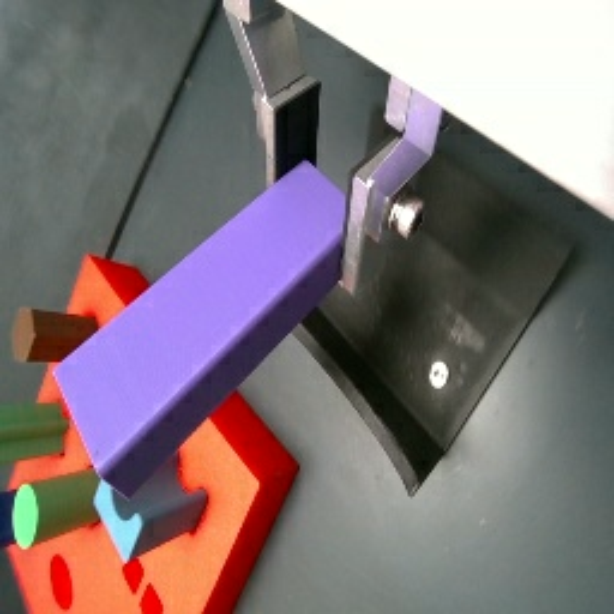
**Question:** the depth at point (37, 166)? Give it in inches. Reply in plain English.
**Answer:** Seen from the camera, point (37, 166) lies at a depth of 13.8 in.

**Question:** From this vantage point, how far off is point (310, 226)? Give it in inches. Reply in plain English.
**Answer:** The camera sees point (310, 226) at a depth of 5.9 in.

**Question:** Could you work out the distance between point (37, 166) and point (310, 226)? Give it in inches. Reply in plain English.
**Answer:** Taking depth into account, point (37, 166) and point (310, 226) are 13.0 in apart.

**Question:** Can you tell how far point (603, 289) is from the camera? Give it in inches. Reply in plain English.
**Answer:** From the lens, point (603, 289) is about 7.5 in away.

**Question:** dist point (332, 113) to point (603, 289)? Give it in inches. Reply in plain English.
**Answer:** Measured point to point, point (332, 113) and point (603, 289) are 7.4 in apart.

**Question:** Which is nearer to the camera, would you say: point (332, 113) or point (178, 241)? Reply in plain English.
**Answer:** Measured from the camera, the closer of point (332, 113) and point (178, 241) is point (332, 113).

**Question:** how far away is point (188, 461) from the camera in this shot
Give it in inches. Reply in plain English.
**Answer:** The image puts point (188, 461) at a depth of 10.0 in.

